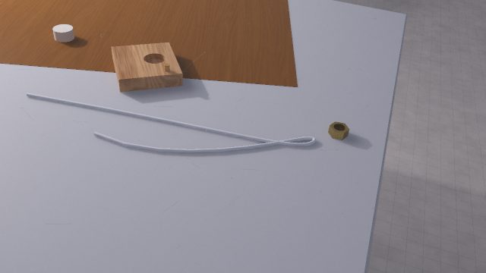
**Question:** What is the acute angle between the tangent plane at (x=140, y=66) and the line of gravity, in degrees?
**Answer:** 90

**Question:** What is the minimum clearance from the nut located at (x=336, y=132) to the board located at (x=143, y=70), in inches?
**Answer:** 6.2

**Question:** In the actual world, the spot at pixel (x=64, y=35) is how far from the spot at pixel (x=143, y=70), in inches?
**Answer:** 5.1

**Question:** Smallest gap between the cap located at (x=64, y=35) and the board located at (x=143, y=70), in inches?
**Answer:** 2.6

